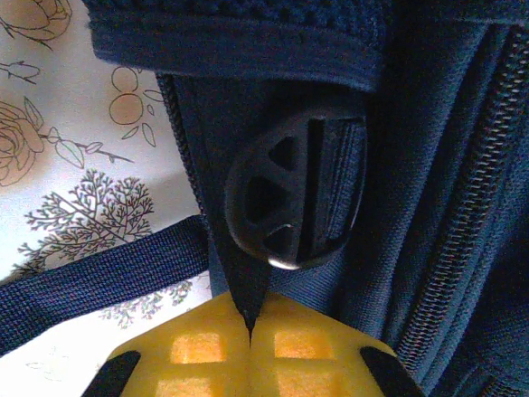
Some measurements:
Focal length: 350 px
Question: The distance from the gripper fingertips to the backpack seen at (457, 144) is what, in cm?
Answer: 6.3 centimetres.

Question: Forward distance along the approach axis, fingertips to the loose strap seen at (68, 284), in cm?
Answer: 2.5 centimetres.

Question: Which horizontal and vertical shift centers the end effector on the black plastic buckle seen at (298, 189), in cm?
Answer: Right by 0.9 centimetres and up by 4.1 centimetres.

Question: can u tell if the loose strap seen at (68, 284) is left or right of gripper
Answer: Left.

